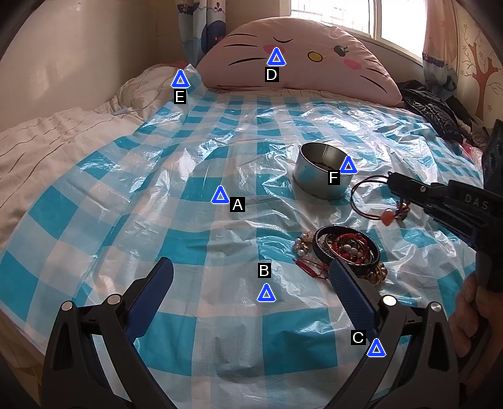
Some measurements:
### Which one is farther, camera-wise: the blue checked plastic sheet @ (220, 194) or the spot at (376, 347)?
The blue checked plastic sheet @ (220, 194)

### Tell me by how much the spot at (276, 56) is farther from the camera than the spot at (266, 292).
21.1 inches

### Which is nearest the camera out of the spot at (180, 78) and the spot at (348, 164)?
The spot at (348, 164)

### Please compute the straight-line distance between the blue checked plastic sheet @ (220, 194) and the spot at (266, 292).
6.5 inches

